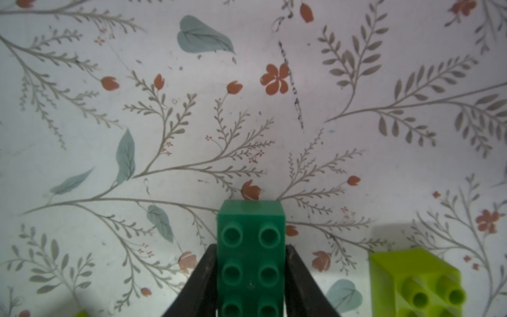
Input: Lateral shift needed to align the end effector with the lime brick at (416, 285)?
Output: 7.7 centimetres right
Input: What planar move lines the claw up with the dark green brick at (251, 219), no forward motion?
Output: 0.1 centimetres left and 2.7 centimetres up
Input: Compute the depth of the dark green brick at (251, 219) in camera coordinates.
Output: approx. 8.1 centimetres
